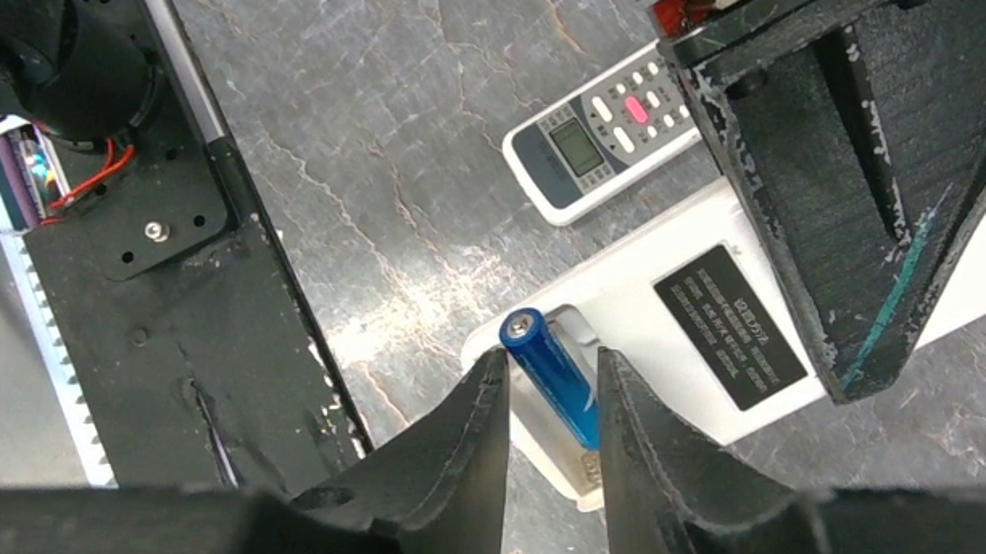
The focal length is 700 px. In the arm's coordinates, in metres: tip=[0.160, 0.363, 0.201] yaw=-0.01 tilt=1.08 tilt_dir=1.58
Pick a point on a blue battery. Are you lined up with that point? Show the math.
Blue battery: pixel (530, 345)
Spot straight below the gripper: (552, 363)
Error right in the image ~ -0.004 m
Error up in the image ~ 0.003 m
Image right, in the arm's axes = (cos(yaw), sin(yaw)) = (cos(-0.01), sin(-0.01)) = (1.000, -0.010)
Image up, in the arm's axes = (-sin(yaw), cos(yaw)) = (0.010, 1.000)
Move = error right * image right + error up * image up = -0.004 * (1.000, -0.010) + 0.003 * (0.010, 1.000) = (-0.004, 0.003) m
New position = tip + move = (0.160, 0.363) + (-0.004, 0.003) = (0.156, 0.366) m
Distance to move = sqrt((-0.004)**2 + 0.003**2) = 0.005 m
Lined up (within 0.02 m)? 0.005 < 0.02, so yes
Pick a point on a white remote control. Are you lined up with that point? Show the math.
White remote control: pixel (616, 129)
Spot straight below the gripper: (552, 363)
Error right in the image ~ 0.023 m
Error up in the image ~ 0.126 m
Image right, in the arm's axes = (cos(yaw), sin(yaw)) = (cos(-0.01), sin(-0.01)) = (1.000, -0.010)
Image up, in the arm's axes = (-sin(yaw), cos(yaw)) = (0.010, 1.000)
Move = error right * image right + error up * image up = 0.023 * (1.000, -0.010) + 0.126 * (0.010, 1.000) = (0.024, 0.126) m
New position = tip + move = (0.160, 0.363) + (0.024, 0.126) = (0.184, 0.489) m
Distance to move = sqrt(0.024**2 + 0.126**2) = 0.128 m
Lined up (within 0.02 m)? 0.128 >= 0.02, so no
